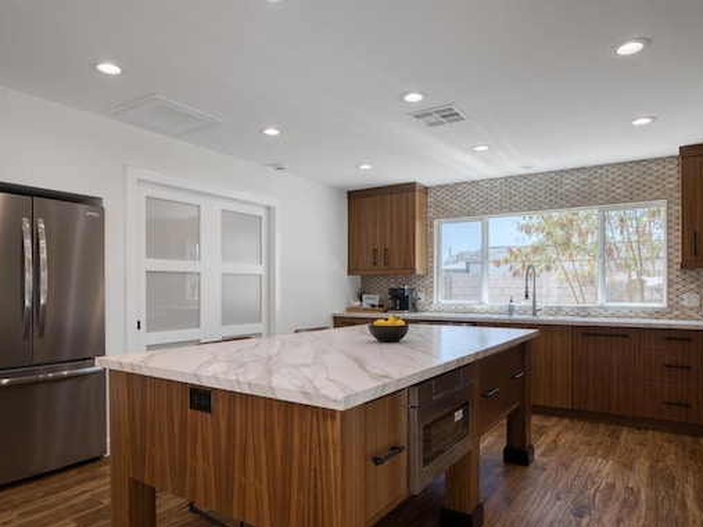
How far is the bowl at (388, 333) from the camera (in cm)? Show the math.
Endpoints: (368, 328), (409, 328)
True span ≈ 22.1 cm
Apparent span = 409 - 368 = 41 px
Focal length ≈ 480 px
Depth = focal length × true span / apparent span = 480 × 22.1 / 41 = 258.7 cm
